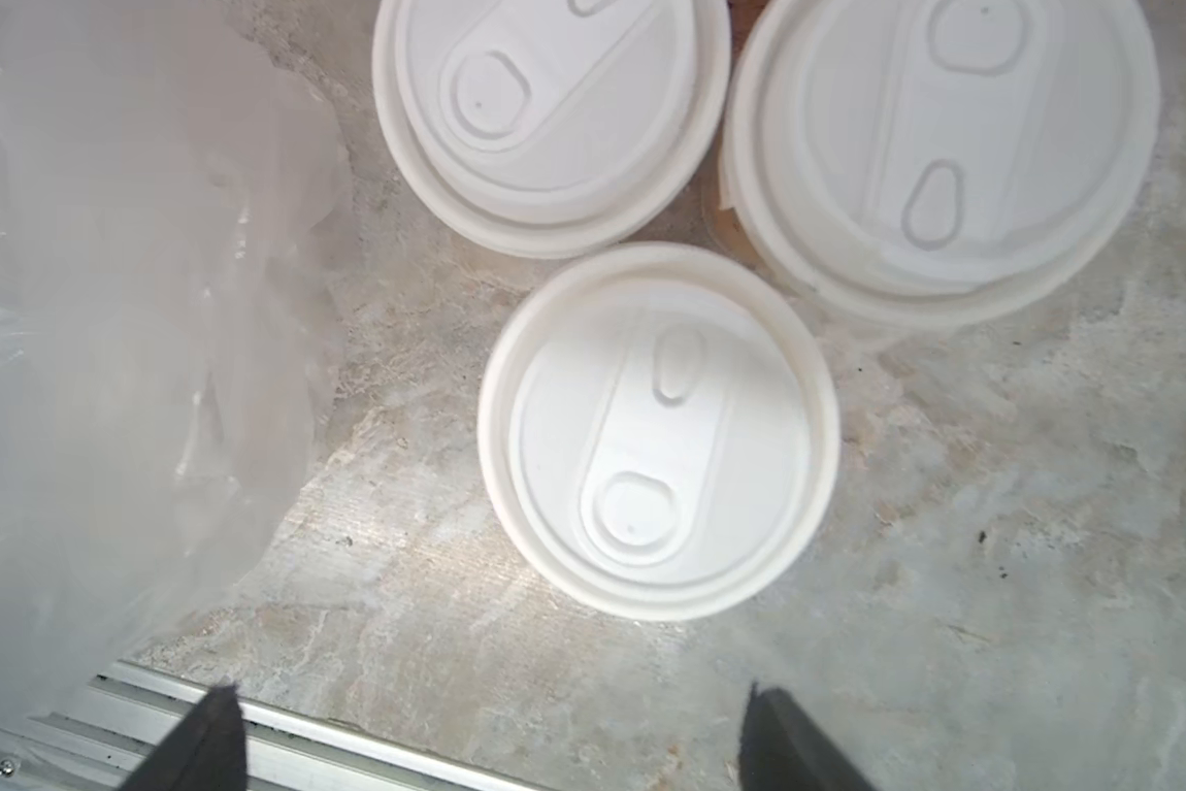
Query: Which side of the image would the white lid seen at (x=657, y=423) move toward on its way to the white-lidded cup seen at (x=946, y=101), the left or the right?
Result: right
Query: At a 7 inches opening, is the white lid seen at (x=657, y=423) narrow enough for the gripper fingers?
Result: yes
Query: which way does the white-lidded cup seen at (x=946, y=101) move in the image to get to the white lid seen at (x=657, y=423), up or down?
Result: down
